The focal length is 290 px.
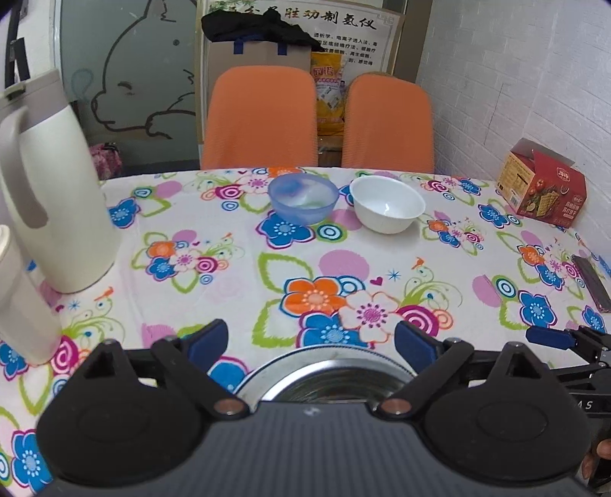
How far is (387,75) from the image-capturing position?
110.2 centimetres

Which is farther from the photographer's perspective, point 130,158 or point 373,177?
point 130,158

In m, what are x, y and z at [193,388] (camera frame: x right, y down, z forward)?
(-0.033, 0.036, 0.065)

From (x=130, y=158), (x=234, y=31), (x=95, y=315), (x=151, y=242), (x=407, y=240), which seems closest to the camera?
(x=95, y=315)

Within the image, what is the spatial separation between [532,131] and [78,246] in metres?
1.088

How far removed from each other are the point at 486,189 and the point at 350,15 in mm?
1039

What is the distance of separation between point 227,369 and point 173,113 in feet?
4.612

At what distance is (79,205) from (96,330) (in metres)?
0.136

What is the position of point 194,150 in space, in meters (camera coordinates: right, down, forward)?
(-0.646, -0.554, 1.350)

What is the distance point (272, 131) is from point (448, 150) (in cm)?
75.4

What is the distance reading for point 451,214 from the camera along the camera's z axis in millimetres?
479

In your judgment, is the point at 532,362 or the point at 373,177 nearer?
the point at 532,362

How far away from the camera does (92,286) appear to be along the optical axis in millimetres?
273

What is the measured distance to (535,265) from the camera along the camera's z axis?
15.90 inches

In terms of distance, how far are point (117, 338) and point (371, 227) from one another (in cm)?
35.1

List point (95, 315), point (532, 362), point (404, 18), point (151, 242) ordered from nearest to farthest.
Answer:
point (532, 362) < point (95, 315) < point (151, 242) < point (404, 18)

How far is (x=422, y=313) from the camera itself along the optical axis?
0.310m

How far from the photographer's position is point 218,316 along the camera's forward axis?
0.278 metres

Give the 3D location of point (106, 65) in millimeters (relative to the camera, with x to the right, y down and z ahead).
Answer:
(-1042, -941, 883)

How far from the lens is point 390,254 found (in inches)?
14.92

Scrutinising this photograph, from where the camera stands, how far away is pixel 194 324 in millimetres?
266

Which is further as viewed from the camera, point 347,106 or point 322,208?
point 347,106

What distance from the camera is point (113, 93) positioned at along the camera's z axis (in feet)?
3.283
